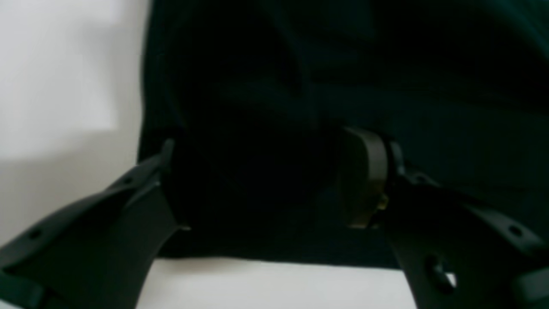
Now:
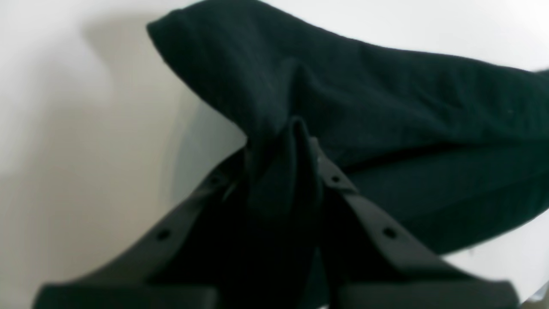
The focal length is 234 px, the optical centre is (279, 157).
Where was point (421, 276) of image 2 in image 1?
on the gripper
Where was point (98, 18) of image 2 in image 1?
out of view
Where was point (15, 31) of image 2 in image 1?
out of view
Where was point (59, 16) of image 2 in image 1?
out of view
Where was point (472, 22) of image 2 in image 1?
out of view
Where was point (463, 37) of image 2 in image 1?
out of view
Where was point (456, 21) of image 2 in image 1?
out of view
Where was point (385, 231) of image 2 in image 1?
on the gripper
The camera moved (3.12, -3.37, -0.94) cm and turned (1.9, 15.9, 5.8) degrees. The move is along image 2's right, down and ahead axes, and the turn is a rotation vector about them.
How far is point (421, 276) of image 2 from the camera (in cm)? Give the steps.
Same point in image 1: it moves with the camera, so can't triangulate
Estimated depth ≈ 4.9 cm
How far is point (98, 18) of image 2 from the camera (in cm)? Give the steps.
Same point in image 1: out of view, so can't triangulate
Estimated depth ≈ 12.0 cm
